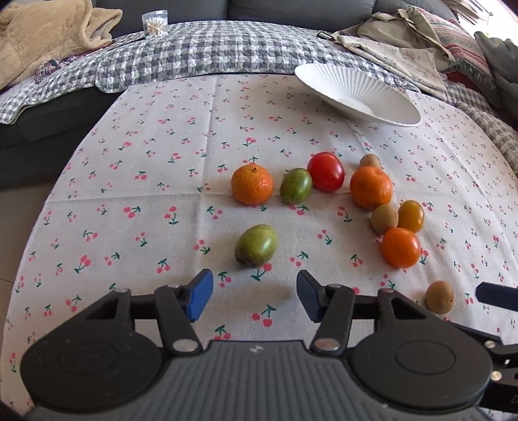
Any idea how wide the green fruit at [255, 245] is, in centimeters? 2.7 centimeters.
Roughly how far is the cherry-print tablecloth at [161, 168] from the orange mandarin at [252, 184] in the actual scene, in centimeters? 10.7 centimeters.
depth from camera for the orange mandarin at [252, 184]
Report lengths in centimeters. 19.9 centimeters.
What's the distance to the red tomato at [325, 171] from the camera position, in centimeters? 21.6 centimeters.
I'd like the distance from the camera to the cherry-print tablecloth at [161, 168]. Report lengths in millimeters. 239 millimeters.
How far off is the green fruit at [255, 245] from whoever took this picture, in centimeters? 16.7 centimeters.
